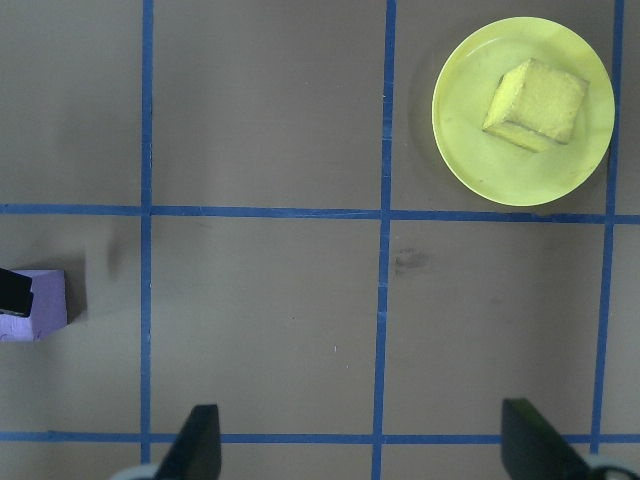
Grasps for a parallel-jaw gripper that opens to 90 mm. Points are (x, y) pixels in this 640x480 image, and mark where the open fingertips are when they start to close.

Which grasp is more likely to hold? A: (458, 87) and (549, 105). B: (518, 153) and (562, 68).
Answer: B

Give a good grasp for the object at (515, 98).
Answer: [[520, 62], [545, 154]]

